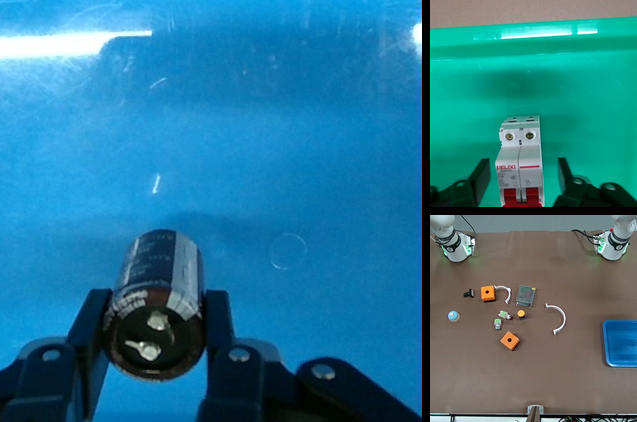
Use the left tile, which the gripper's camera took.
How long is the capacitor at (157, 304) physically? Roughly 0.048 m
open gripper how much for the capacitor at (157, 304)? Roughly 0.025 m
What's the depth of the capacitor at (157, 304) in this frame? Roughly 0.127 m
